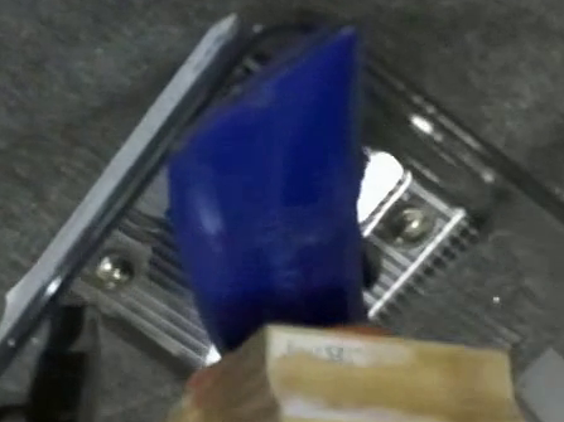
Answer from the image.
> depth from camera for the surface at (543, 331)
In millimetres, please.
254 millimetres
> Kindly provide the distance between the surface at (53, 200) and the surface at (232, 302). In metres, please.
0.081 metres
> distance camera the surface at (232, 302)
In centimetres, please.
16.3 centimetres
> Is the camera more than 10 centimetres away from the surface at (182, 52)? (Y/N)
Y
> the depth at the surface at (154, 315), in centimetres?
23.2 centimetres
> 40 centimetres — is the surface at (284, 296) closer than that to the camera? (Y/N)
Y
